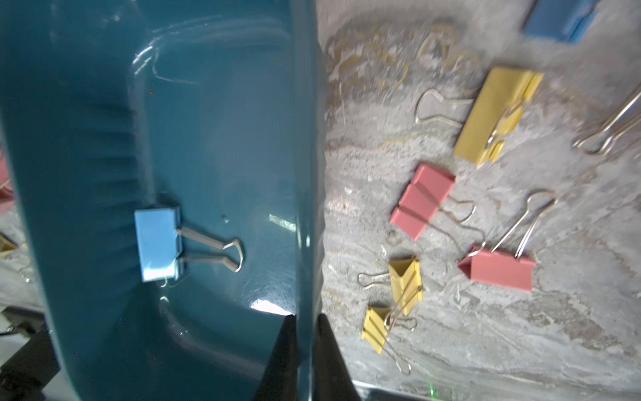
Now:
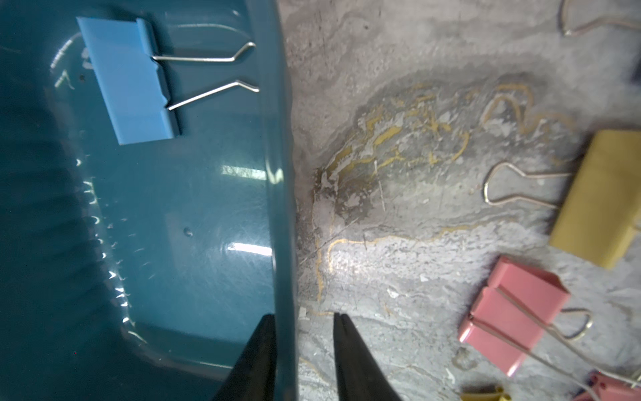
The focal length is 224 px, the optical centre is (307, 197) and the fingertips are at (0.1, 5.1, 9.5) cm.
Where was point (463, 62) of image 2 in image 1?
[409, 4]
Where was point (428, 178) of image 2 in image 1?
[378, 100]
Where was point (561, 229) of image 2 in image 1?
[460, 141]
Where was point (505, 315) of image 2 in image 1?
[420, 203]
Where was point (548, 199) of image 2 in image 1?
[457, 120]
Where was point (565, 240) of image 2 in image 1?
[461, 149]
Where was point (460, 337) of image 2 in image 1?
[391, 221]
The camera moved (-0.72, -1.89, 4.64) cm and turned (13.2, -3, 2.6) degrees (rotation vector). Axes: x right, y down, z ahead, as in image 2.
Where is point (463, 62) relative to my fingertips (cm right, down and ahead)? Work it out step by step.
Match in image 1: (409, 4)
Lens distortion: small
With the camera's turn undone = (409, 4) rotated by (-13.2, 3, -2.6) degrees = (400, 73)
Disparity in x = 400 - 463 = -63 px
Pixels from centre = 400 - 307 = 93 px
Depth = (focal length × move right - pixels from centre × move ahead) / disparity = (224 × (-0.72) - 93 × 4.64) / (-63) = (-161.28 - 431.52) / (-63) = -592.8 / (-63) = 9.4 cm
Right of the camera ≈ 6.6 cm
Down from the camera ≈ -5.3 cm
From the fingertips = (right, down, depth) - fingertips = (6.6, -5.3, 9.4) - (0.1, 5.1, 9.5) = (6.5, -10.4, -0.1) cm
Would the fingertips close on that exact spot? no
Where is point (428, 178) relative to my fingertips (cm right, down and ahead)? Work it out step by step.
Match in image 1: (378, 100)
Lens distortion: small
With the camera's turn undone = (378, 100) rotated by (-13.2, 3, -2.6) degrees = (383, 152)
Disparity in x = 383 - 428 = -45 px
Pixels from centre = 383 - 307 = 76 px
Depth = (focal length × move right - pixels from centre × move ahead) / disparity = (224 × (-0.72) - 76 × 4.64) / (-45) = (-161.28 - 352.64) / (-45) = -513.92 / (-45) = 11.4 cm
Right of the camera = (x - centre x) × depth / focal length = (428 - 307) × 11.4 / 224 = 6.2 cm
Down from the camera = (y - centre y) × depth / focal length = (178 - 197) × 11.4 / 224 = -1.0 cm
From the fingertips = (right, down, depth) - fingertips = (6.2, -1.0, 11.4) - (0.1, 5.1, 9.5) = (6.1, -6.1, 1.9) cm
Would the fingertips close on that exact spot? no
